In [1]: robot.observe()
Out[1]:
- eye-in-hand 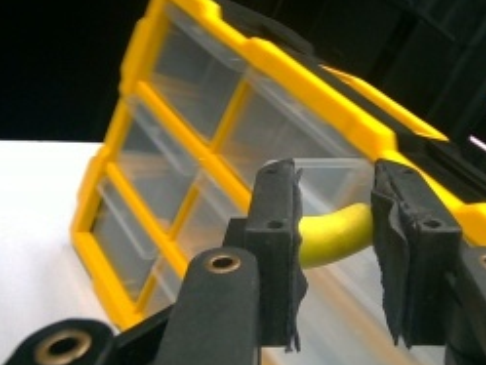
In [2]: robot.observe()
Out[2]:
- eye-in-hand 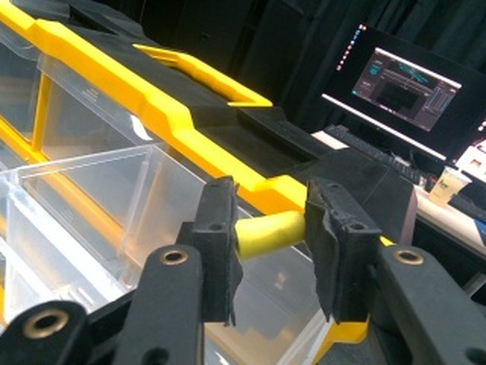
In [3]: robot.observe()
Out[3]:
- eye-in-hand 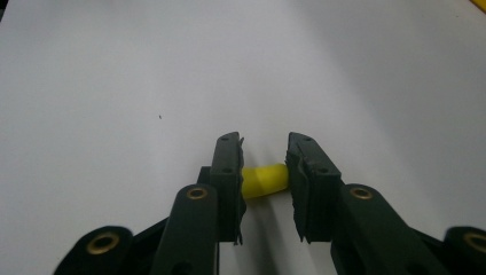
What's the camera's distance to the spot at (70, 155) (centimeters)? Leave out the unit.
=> 11.5
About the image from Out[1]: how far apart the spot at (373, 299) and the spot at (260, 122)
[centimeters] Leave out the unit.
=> 14.8
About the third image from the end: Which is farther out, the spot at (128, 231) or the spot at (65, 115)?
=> spot at (65, 115)
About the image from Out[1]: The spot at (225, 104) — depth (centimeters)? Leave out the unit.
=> 34.0
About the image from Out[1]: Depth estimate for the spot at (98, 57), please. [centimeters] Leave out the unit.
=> 129.9
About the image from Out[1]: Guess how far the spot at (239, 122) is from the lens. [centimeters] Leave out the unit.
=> 32.9
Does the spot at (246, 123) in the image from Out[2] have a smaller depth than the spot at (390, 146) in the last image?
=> nope
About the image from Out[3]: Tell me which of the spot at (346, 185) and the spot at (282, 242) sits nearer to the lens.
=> spot at (346, 185)
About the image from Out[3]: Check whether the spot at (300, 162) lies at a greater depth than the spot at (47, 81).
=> nope
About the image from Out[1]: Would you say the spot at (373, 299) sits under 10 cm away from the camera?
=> nope
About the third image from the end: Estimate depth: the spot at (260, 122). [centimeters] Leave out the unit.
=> 31.4
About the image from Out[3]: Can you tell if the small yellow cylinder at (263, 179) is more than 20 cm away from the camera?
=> nope
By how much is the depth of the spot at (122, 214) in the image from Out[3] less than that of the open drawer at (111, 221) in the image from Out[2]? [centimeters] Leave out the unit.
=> 8.0
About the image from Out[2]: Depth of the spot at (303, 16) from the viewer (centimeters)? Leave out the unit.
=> 173.1
